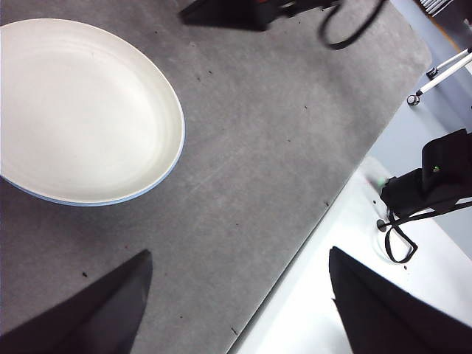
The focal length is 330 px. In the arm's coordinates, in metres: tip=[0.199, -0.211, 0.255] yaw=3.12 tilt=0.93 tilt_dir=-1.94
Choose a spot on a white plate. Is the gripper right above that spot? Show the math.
White plate: at (81, 110)
Spot straight below the gripper: (138, 321)
Offset right in the picture ~ -0.087 m
Offset up in the picture ~ 0.186 m
Picture right, in the arm's axes = (cos(yaw), sin(yaw)) = (cos(3.12), sin(3.12)) = (-1.000, 0.022)
Picture up, in the arm's axes = (-sin(yaw), cos(yaw)) = (-0.022, -1.000)
Move = offset right * picture right + offset up * picture up = -0.087 * (-1.000, 0.022) + 0.186 * (-0.022, -1.000) = (0.083, -0.188) m
Goal = tip + move = (0.199, -0.211) + (0.083, -0.188) = (0.282, -0.399) m
Distance to move = sqrt(0.083**2 + (-0.188)**2) = 0.206 m
Lined up (within 0.02 m)? 0.206 >= 0.02, so no
